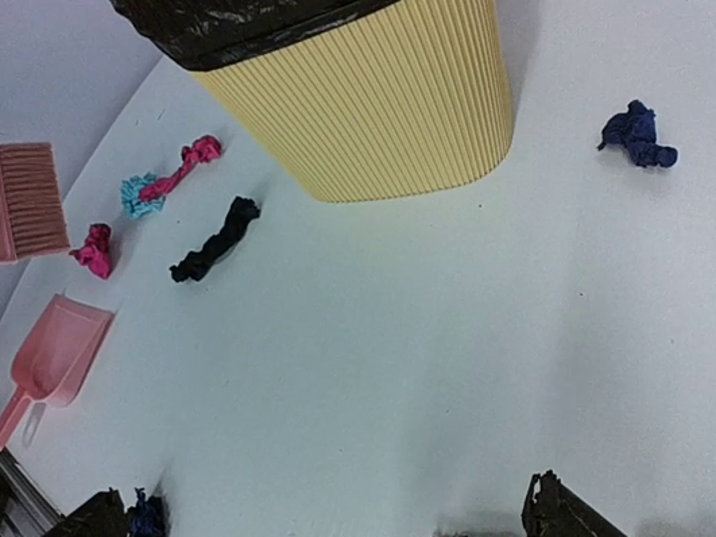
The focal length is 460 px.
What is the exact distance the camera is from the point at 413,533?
241 millimetres

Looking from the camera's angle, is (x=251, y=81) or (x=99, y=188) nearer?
(x=251, y=81)

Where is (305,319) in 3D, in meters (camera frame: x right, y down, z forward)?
(-0.040, 0.038, 0.346)

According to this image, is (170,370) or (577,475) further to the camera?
(170,370)

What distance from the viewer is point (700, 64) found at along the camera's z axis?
31.5 cm

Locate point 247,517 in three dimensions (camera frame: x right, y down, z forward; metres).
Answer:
(-0.075, 0.172, 0.283)

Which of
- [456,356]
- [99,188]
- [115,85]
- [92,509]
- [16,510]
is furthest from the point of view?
[115,85]

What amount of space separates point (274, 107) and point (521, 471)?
0.27 meters

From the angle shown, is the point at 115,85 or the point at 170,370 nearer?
the point at 170,370

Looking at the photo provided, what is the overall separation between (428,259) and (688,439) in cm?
21.2

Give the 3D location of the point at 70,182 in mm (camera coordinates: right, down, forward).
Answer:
(-485, -151, 675)

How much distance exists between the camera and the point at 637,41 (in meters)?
0.35

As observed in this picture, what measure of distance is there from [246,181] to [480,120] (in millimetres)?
254

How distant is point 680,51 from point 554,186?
21.2 centimetres

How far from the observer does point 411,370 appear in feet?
0.96

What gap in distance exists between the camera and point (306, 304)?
1.158ft

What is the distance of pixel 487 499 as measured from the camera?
235 mm

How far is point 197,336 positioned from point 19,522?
0.30 m

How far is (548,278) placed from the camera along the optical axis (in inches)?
11.32

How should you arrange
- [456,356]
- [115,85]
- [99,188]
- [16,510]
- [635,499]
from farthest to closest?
[115,85], [99,188], [16,510], [456,356], [635,499]

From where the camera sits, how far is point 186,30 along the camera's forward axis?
0.23 m

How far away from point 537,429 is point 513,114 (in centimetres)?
25.6

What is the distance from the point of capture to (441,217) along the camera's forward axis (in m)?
0.34
